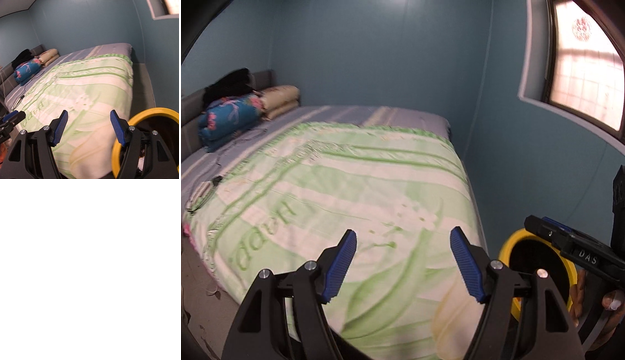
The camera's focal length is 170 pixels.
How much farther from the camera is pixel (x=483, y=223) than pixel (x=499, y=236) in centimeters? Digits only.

24.3

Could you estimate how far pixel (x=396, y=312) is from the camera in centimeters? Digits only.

21.7

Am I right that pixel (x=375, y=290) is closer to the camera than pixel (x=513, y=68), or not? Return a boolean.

true

